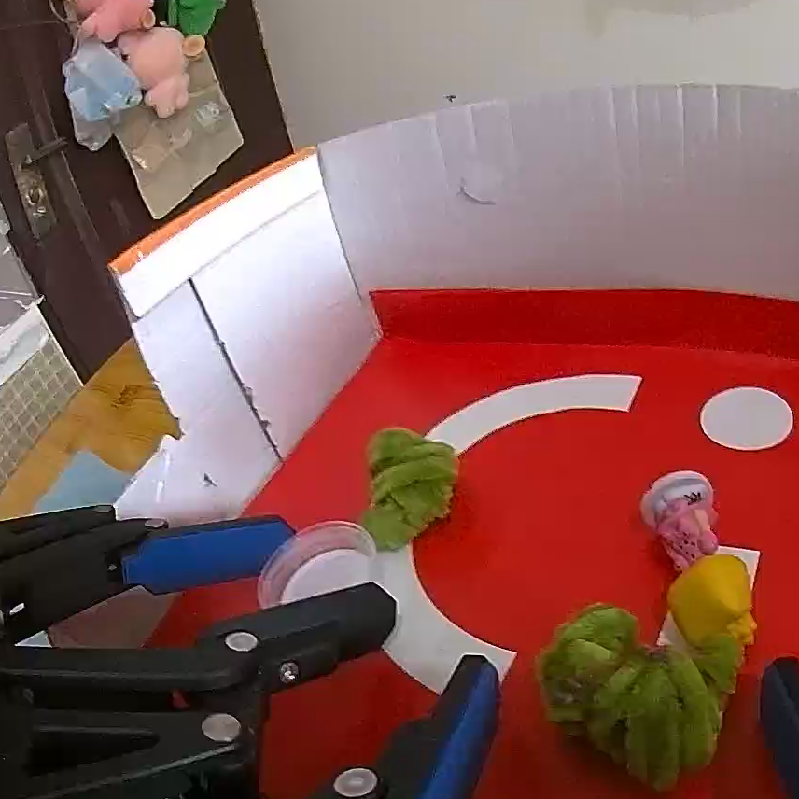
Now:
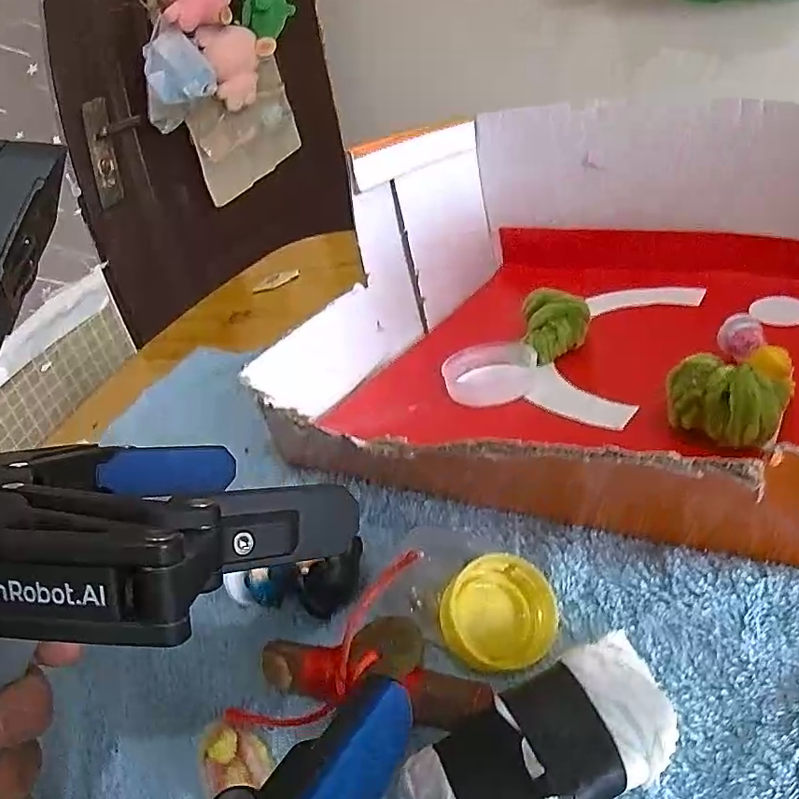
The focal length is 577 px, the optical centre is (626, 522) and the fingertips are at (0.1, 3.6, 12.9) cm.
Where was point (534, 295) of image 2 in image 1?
[379, 441]
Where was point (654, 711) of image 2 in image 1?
out of view
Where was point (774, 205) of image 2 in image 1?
[746, 246]
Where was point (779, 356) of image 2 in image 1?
[729, 580]
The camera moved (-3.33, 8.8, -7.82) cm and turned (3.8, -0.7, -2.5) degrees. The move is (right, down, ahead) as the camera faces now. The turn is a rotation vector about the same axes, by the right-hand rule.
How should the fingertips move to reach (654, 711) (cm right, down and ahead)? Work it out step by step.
In image 1: out of view, so can't triangulate
Depth ≈ 12.4 cm
Right of the camera = (x - centre x) · depth / focal length = (654 - 626) · 12.4 / 577 = 0.6 cm
Down from the camera = (y - centre y) · depth / focal length = (711 - 522) · 12.4 / 577 = 4.1 cm
From the fingertips = (right, down, depth) - fingertips = (0.6, 4.1, 12.4) - (0.1, 3.6, 12.9) = (0.5, 0.5, -0.5) cm
Between the fingers? yes
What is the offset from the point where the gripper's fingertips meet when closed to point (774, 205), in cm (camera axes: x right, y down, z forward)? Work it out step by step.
In image 1: (746, 246)
Lens distortion: too large to triangulate
Depth ≈ 27.1 cm
Right of the camera ≈ 8.0 cm
Down from the camera ≈ -17.1 cm
From the fingertips = (right, down, depth) - fingertips = (8.0, -17.1, 27.1) - (0.1, 3.6, 12.9) = (7.9, -20.7, 14.2) cm
Between the fingers? no
